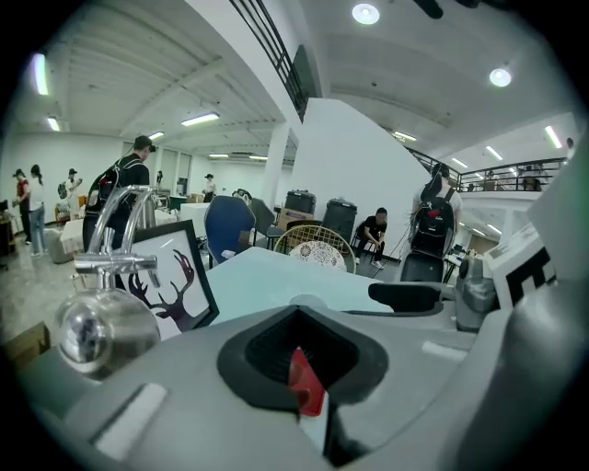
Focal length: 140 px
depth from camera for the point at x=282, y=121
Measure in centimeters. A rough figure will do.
218
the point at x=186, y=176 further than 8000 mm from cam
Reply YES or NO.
NO.
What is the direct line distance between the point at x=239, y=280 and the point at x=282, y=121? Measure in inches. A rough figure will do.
115
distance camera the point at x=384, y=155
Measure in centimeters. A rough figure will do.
256
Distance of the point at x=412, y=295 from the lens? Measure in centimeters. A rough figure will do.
13
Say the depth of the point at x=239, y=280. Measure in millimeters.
372
